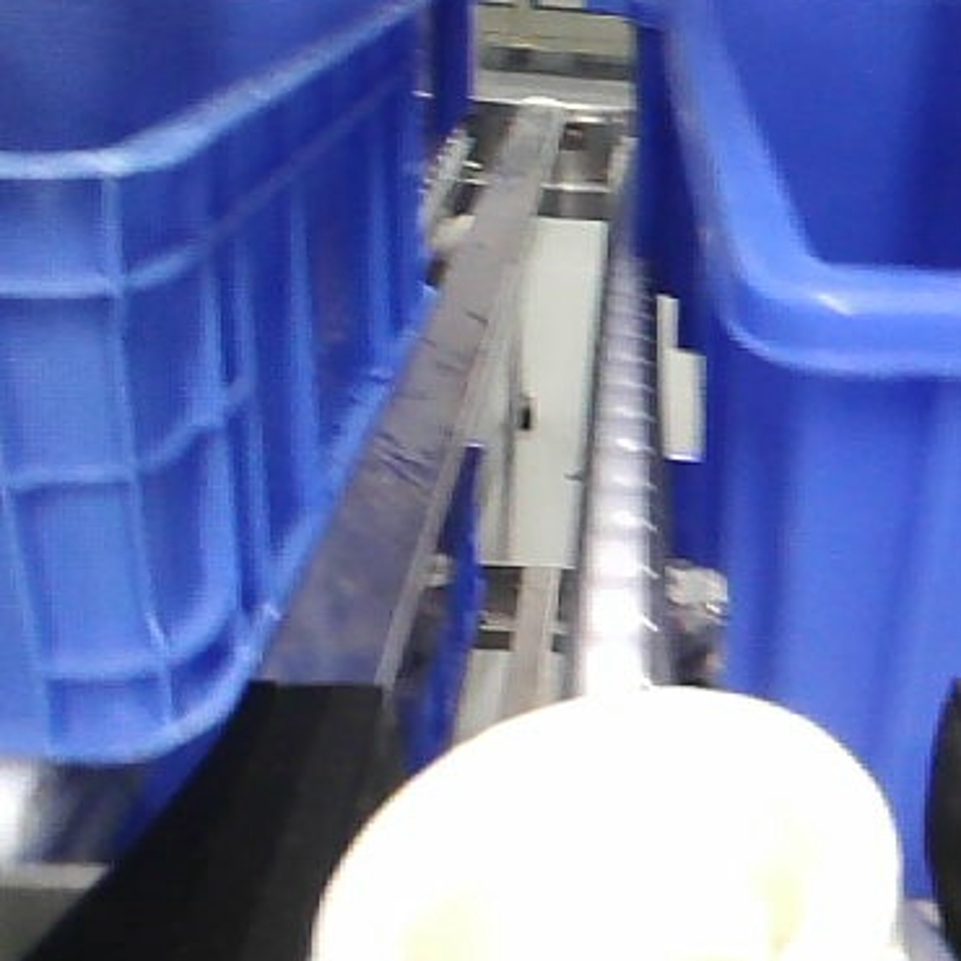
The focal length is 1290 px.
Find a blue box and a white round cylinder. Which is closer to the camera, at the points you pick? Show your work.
Blue box: pixel (131, 294), depth ≈ 31.3 cm
White round cylinder: pixel (640, 892), depth ≈ 10.8 cm
Comparison: 10.8 < 31.3
Answer: white round cylinder
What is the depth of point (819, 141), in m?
0.707
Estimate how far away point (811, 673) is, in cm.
31.8
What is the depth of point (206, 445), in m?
0.366
